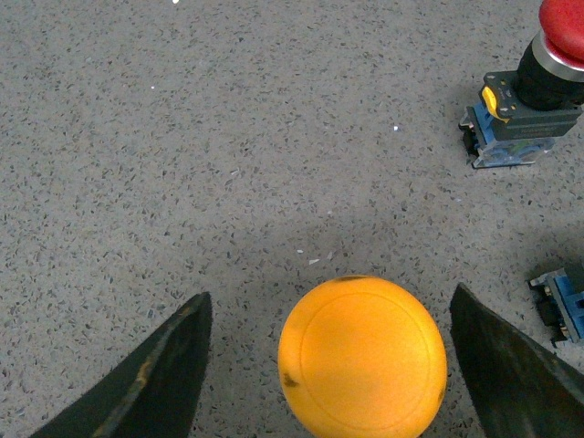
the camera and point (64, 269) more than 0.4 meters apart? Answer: Nope.
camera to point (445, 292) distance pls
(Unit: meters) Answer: 0.158 meters.
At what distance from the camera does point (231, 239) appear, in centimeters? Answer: 17.0 centimeters.
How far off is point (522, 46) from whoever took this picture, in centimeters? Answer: 21.5 centimeters.
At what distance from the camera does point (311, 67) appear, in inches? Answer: 8.4 inches.
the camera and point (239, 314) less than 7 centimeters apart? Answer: Nope.
